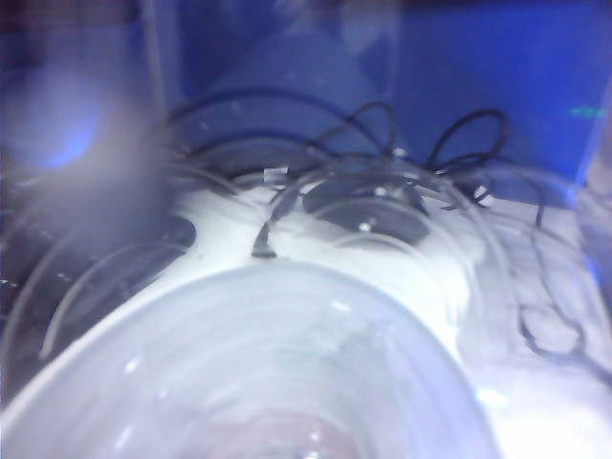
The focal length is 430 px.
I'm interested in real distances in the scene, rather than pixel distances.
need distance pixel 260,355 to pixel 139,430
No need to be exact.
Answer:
From pixel 260,355 to pixel 139,430 it is 0.06 metres.
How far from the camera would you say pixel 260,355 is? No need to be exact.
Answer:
Measured from the camera, pixel 260,355 is 0.23 metres away.
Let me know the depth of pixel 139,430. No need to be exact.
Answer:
Pixel 139,430 is at a depth of 0.19 metres.
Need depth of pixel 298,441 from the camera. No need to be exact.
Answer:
Seen from the camera, pixel 298,441 lies at a depth of 0.19 metres.
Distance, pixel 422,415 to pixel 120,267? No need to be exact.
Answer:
The distance separating pixel 422,415 and pixel 120,267 is roughly 0.19 metres.
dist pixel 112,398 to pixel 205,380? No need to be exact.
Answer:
The Euclidean distance from pixel 112,398 to pixel 205,380 measures 0.04 metres.
